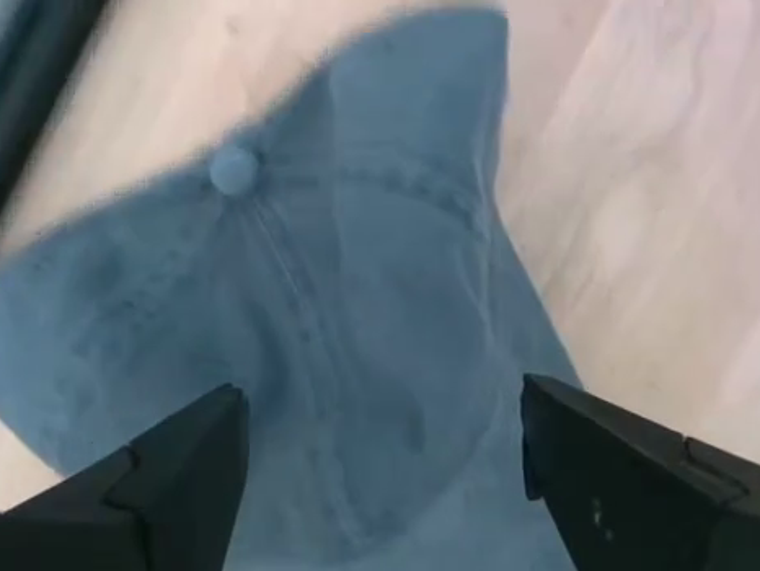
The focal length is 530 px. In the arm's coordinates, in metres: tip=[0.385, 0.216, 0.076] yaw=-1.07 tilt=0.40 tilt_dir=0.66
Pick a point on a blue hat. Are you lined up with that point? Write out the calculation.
Blue hat: pixel (296, 343)
Spot straight below the gripper: (378, 373)
Gap right in the image ≈ -0.024 m
Gap up in the image ≈ 0.008 m
Image right, in the arm's axes = (cos(yaw), sin(yaw)) = (cos(-1.07), sin(-1.07)) = (0.480, -0.877)
Image up, in the arm's axes = (-sin(yaw), cos(yaw)) = (0.877, 0.480)
Move = gap right × image right + gap up × image up = -0.024 × (0.480, -0.877) + 0.008 × (0.877, 0.480) = (-0.005, 0.025) m
New position = tip + move = (0.385, 0.216) + (-0.005, 0.025) = (0.380, 0.241) m
Distance to move = √((-0.005)² + 0.025²) = 0.025 m
Lined up (within 0.02 m)? 0.025 ≥ 0.02, so no
